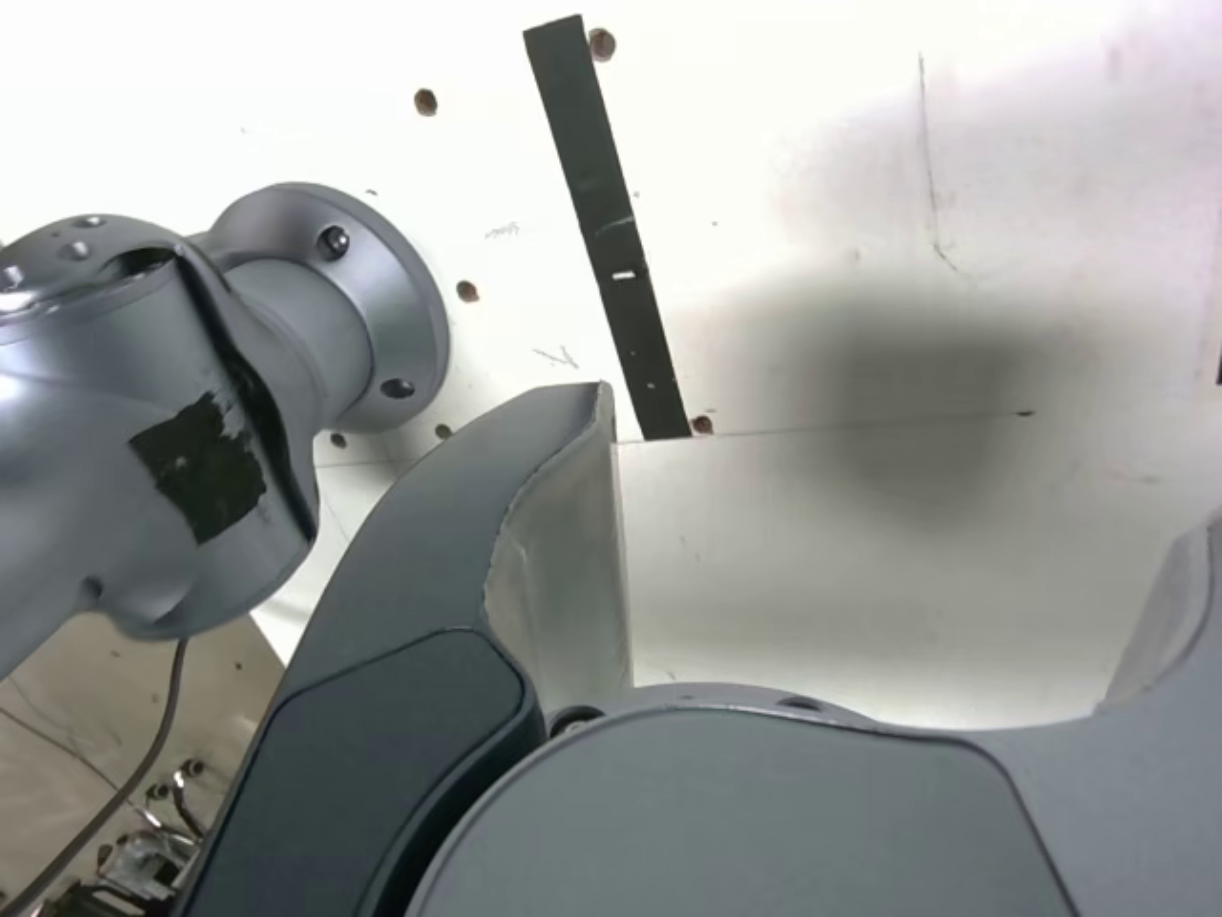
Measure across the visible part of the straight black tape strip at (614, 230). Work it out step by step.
True span ~ 1.9 cm
Edge pixels: (586, 238), (637, 224)
Span in the image = sqrt((637 - 586)**2 + (238 - 224)**2) = 53 px
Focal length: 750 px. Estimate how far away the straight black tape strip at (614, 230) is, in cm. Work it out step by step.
Depth = focal length * true span / span in the image = 750 * 1.9 / 53 = 26.9 cm
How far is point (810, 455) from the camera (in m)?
0.283
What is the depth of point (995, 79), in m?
0.201
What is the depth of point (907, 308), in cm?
24.2
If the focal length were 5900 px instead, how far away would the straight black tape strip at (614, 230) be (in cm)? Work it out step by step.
Depth = focal length * true span / span in the image = 5900 * 1.9 / 53 = 211.5 cm
